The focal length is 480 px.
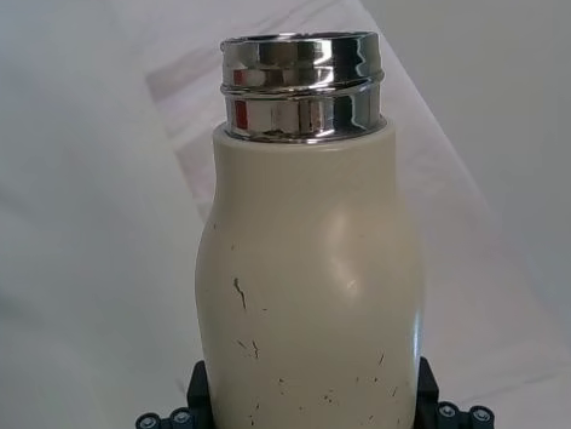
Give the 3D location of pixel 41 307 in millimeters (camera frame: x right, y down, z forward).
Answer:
(-152, 58, 297)

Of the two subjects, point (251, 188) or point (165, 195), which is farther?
point (165, 195)

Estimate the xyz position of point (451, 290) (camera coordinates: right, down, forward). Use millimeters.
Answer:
(185, 84, 526)

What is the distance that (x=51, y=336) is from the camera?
29.1 centimetres

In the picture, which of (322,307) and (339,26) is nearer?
(322,307)

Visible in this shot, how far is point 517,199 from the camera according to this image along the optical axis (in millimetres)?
660

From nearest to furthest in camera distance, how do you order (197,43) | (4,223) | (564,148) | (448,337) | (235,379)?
(235,379), (4,223), (448,337), (564,148), (197,43)

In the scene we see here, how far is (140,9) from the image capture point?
75.9 centimetres

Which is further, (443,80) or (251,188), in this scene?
(443,80)

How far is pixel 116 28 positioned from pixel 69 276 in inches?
18.14

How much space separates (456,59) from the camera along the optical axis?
643mm

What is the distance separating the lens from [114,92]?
55.5cm

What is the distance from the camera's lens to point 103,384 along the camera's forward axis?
12.12 inches

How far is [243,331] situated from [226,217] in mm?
31

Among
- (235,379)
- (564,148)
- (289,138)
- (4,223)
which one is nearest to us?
(289,138)

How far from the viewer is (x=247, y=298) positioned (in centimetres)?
12.4

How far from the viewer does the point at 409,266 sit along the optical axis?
0.132m

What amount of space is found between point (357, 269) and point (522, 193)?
62.2 centimetres

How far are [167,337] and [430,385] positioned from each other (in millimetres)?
287

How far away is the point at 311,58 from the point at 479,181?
0.612 m

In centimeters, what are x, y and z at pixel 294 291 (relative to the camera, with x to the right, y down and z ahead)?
(0.2, 1.9, 12.0)

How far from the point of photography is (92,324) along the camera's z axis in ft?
1.076

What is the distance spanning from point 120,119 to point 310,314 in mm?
472
